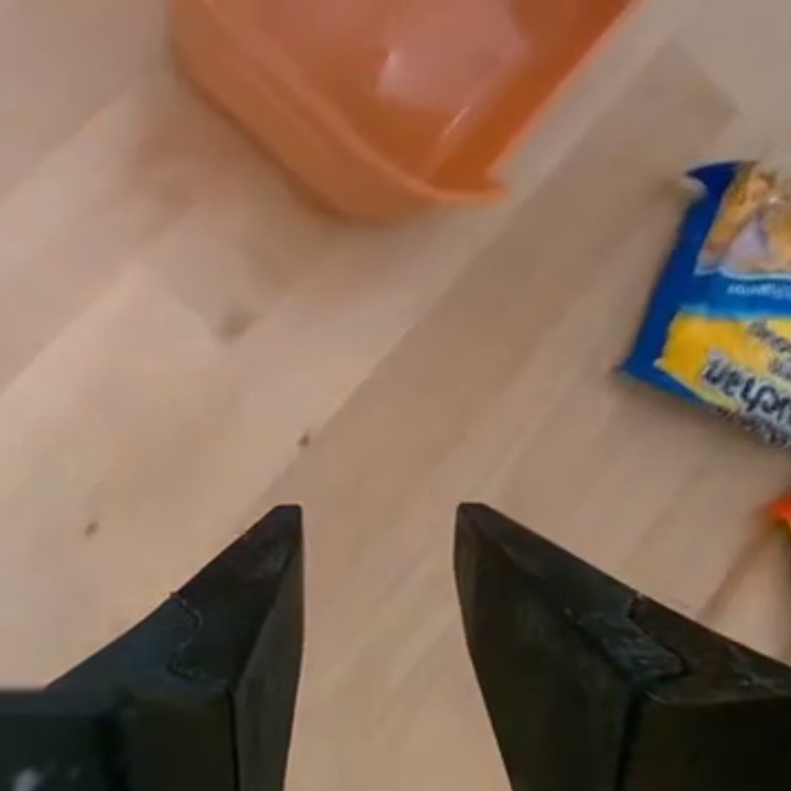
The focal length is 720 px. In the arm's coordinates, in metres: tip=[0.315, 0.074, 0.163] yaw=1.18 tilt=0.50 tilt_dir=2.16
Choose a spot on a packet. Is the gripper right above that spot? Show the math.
Packet: at (785, 335)
Spot straight below the gripper: (222, 485)
Gap right in the picture ~ 0.229 m
Gap up in the picture ~ 0.060 m
Picture right, in the arm's axes = (cos(yaw), sin(yaw)) = (cos(1.18), sin(1.18)) = (0.381, 0.925)
Picture up, in the arm's axes = (-sin(yaw), cos(yaw)) = (-0.925, 0.381)
Move = gap right * picture right + gap up * picture up = 0.229 * (0.381, 0.925) + 0.060 * (-0.925, 0.381) = (0.032, 0.235) m
New position = tip + move = (0.315, 0.074) + (0.032, 0.235) = (0.347, 0.309) m
Length of the move = sqrt(0.032**2 + 0.235**2) = 0.237 m
Lined up (within 0.02 m)? 0.237 >= 0.02, so no
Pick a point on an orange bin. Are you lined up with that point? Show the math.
Orange bin: at (393, 90)
Spot straight below the gripper: (222, 485)
Gap right in the picture ~ 0.067 m
Gap up in the picture ~ 0.156 m
Picture right, in the arm's axes = (cos(yaw), sin(yaw)) = (cos(1.18), sin(1.18)) = (0.381, 0.925)
Picture up, in the arm's axes = (-sin(yaw), cos(yaw)) = (-0.925, 0.381)
Move = gap right * picture right + gap up * picture up = 0.067 * (0.381, 0.925) + 0.156 * (-0.925, 0.381) = (-0.119, 0.121) m
New position = tip + move = (0.315, 0.074) + (-0.119, 0.121) = (0.196, 0.195) m
Length of the move = sqrt((-0.119)**2 + 0.121**2) = 0.170 m
Lined up (within 0.02 m)? 0.170 >= 0.02, so no
